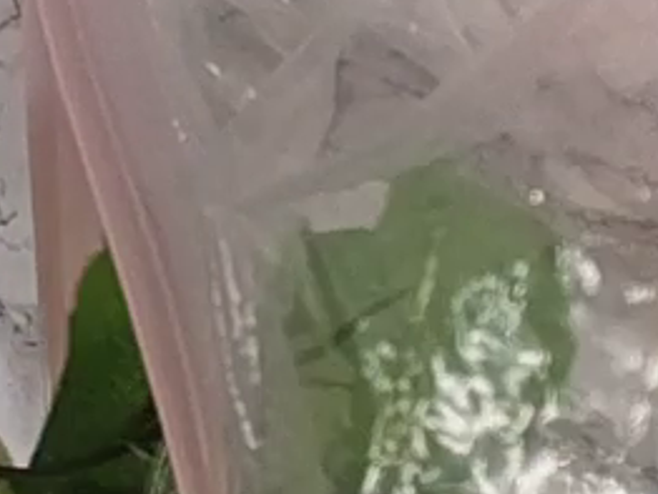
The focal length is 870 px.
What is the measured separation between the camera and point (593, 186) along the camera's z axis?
17.3cm

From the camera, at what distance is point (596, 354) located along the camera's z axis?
16.7cm

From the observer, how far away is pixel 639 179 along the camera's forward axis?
16.9 centimetres

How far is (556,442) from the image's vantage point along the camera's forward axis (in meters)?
0.167

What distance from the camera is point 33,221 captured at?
0.799ft

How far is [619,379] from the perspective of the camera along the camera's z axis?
165 millimetres

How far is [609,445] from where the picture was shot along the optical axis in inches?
6.46

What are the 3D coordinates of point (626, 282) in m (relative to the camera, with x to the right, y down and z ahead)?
(0.060, 0.008, 0.167)

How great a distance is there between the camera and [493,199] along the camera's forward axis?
178mm

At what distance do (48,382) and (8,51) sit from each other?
10.6 cm

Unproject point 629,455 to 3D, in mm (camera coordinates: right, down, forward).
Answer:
(60, 42, 163)

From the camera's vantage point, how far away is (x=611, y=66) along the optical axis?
0.172 m

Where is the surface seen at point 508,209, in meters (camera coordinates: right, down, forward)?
(0.037, -0.007, 0.177)
